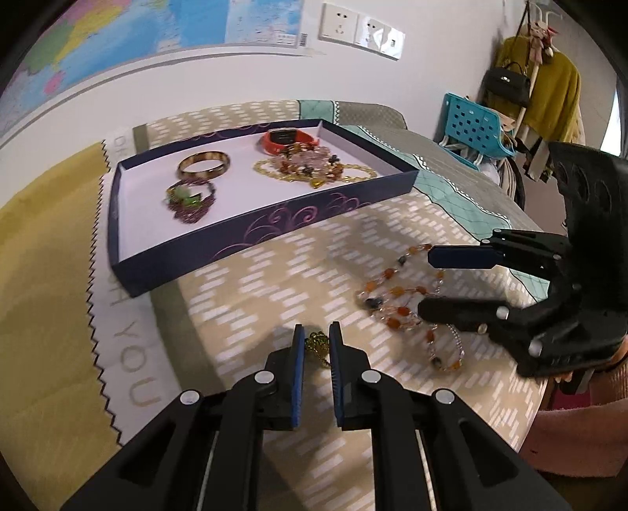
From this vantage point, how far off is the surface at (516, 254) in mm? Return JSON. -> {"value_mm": 133}
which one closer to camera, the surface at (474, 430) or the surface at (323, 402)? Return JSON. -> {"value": "surface at (474, 430)"}
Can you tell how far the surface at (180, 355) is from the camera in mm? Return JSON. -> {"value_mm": 111}
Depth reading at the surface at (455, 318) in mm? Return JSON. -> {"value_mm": 112}
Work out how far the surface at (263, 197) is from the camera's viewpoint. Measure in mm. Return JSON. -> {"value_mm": 210}
